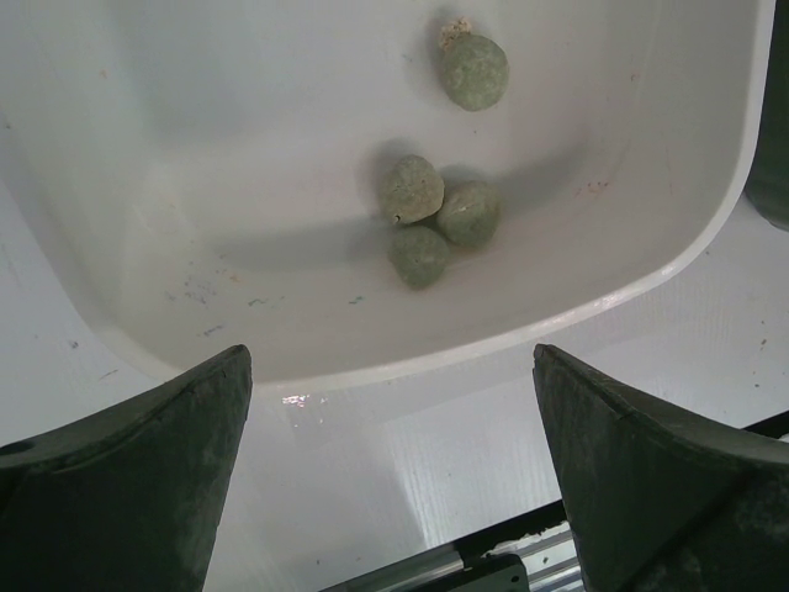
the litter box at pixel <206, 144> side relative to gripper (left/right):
left
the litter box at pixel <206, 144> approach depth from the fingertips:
0.12 m
